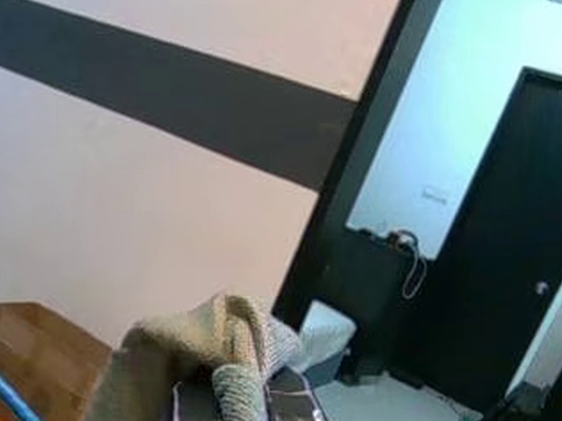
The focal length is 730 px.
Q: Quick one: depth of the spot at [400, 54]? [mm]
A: 1589
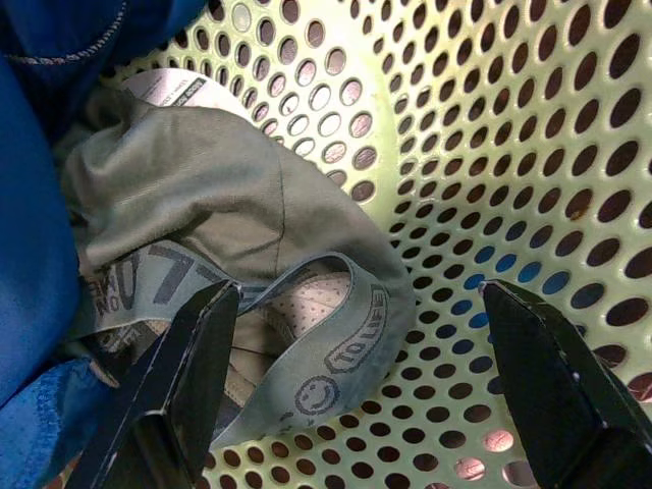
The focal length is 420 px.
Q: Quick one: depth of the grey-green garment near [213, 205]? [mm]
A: 161
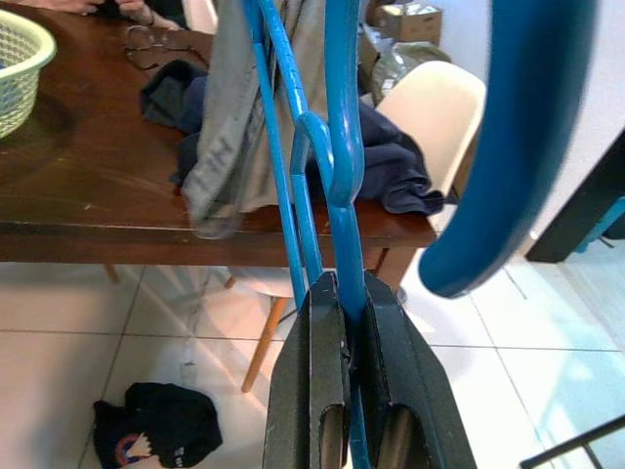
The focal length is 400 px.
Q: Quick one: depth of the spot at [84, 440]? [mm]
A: 831
